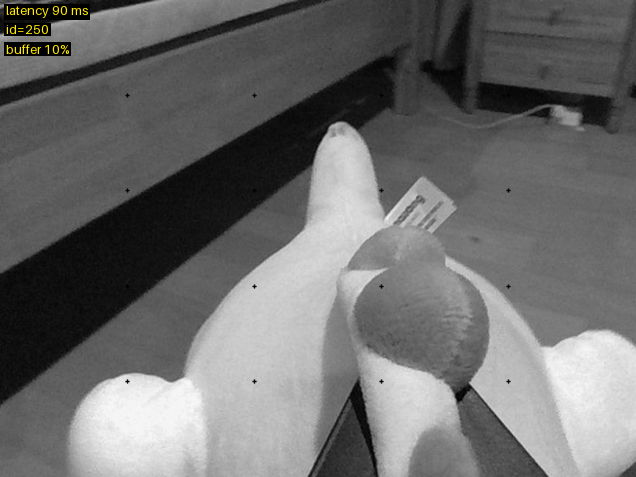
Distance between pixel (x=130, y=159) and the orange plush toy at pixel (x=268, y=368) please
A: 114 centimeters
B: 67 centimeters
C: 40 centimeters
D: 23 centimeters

B

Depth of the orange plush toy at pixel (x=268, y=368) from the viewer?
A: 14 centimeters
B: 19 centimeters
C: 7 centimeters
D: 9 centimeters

A

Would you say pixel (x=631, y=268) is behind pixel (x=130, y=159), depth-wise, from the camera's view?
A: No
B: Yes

B

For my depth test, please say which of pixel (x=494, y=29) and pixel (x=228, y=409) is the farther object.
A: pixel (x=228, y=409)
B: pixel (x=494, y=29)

B

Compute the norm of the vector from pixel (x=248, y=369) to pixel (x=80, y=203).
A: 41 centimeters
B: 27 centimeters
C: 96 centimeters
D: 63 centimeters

D

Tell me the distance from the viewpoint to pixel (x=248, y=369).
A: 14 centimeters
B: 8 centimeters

A

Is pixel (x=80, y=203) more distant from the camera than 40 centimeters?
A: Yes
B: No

A

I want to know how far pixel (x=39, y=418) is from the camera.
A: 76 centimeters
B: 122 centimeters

A

